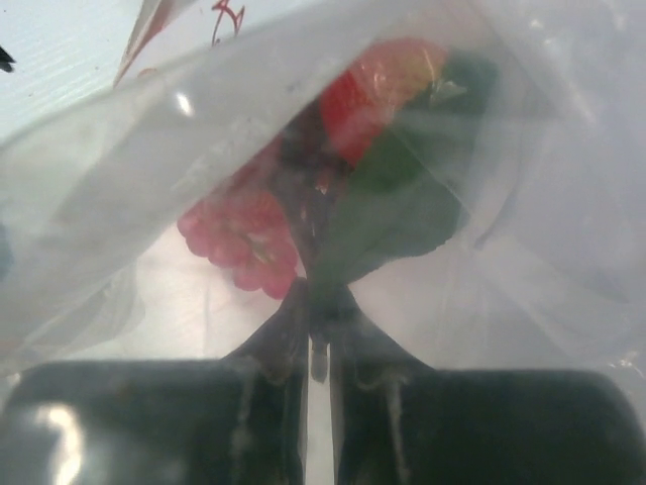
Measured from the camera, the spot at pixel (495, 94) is 0.236 meters away.
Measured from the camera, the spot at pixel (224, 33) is 0.249 meters away.
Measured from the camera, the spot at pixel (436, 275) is 0.223 meters away.
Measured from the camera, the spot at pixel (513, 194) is 0.225 meters away.
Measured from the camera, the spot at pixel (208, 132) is 0.246 meters away.
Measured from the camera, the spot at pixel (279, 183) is 0.226 meters away.
